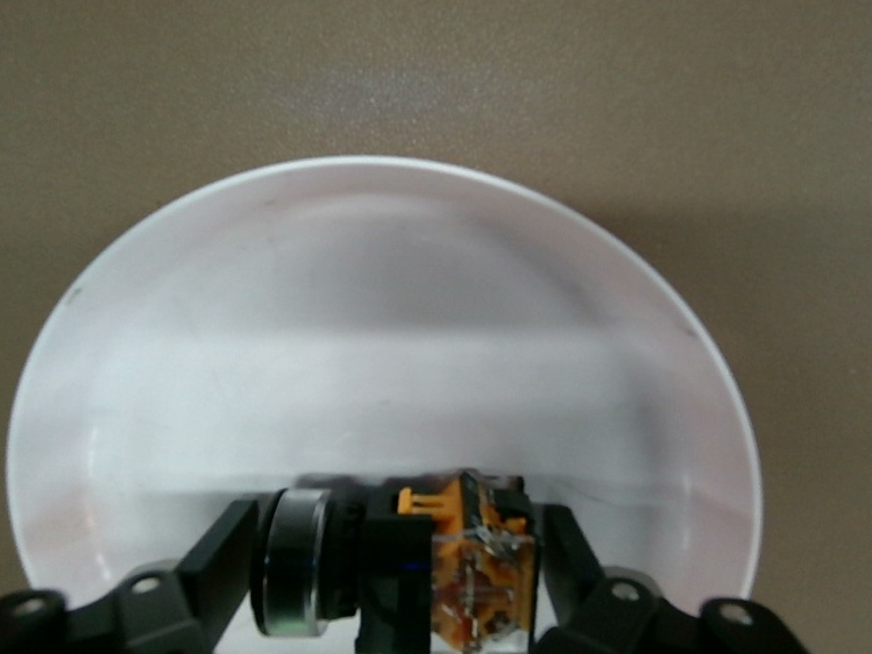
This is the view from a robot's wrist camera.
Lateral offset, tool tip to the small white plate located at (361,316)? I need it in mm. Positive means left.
+9
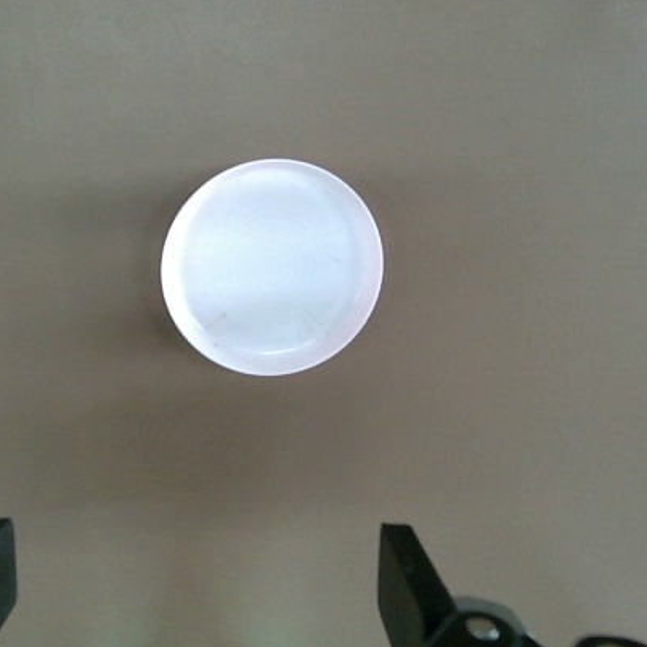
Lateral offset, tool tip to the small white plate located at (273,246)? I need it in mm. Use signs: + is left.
-40
